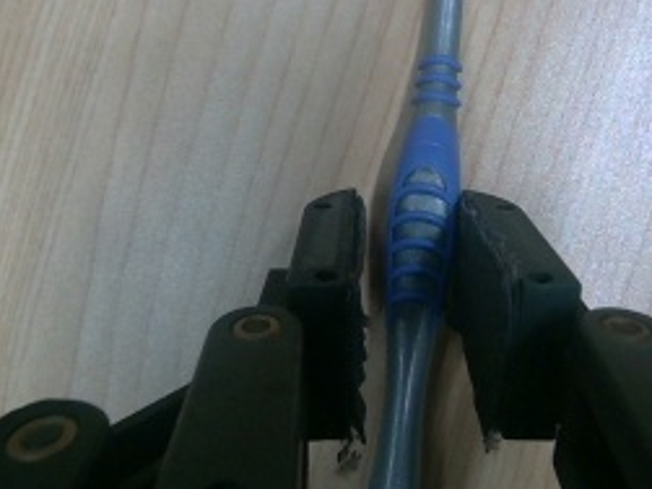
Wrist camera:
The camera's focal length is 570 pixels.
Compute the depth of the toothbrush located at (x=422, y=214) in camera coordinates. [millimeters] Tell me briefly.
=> It's 87 mm away.
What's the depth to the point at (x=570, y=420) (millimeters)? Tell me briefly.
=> Estimated at 71 mm.
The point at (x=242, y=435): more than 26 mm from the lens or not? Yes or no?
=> yes
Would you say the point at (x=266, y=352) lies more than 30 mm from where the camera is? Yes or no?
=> yes
